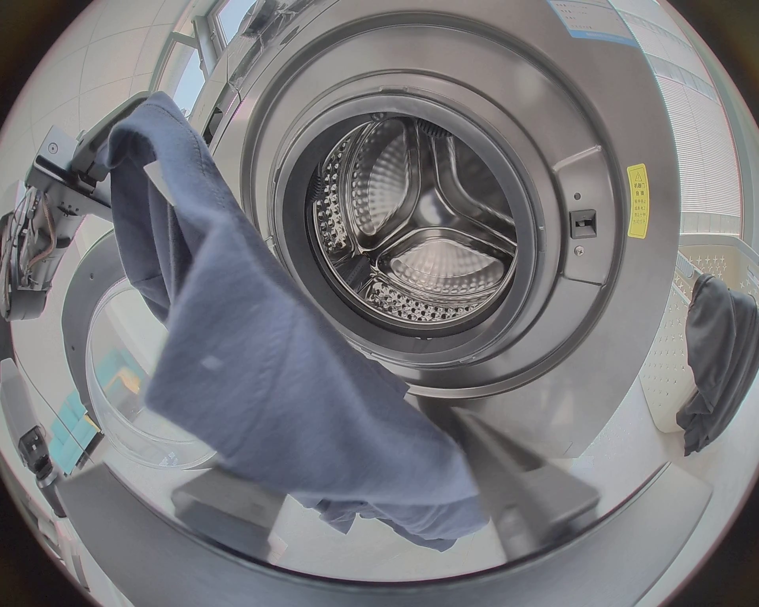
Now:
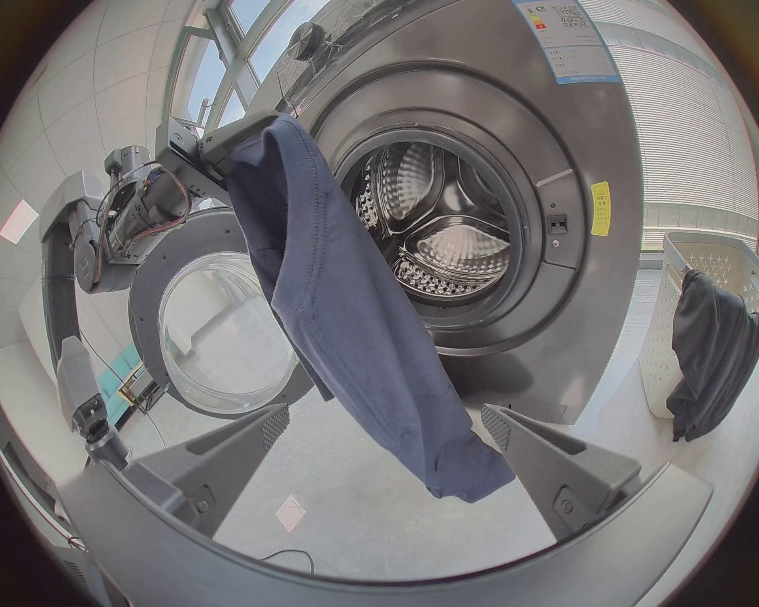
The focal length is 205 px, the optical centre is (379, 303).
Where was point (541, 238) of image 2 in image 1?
[560, 243]
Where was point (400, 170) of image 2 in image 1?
[372, 180]
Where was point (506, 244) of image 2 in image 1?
[492, 259]
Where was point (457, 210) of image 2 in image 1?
[434, 222]
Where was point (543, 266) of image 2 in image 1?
[561, 282]
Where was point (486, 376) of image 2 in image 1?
[479, 417]
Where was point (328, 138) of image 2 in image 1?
[275, 123]
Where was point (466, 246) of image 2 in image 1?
[445, 263]
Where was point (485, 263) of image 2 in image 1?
[466, 282]
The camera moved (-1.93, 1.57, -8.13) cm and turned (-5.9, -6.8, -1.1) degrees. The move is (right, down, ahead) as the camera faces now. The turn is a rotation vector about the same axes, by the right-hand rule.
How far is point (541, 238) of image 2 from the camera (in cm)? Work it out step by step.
In image 1: (560, 243)
Lens distortion: too large to triangulate
Estimated depth ~ 18.6 cm
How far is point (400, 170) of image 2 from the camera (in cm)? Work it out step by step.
In image 1: (372, 180)
Lens distortion: too large to triangulate
Estimated depth ~ 50.4 cm
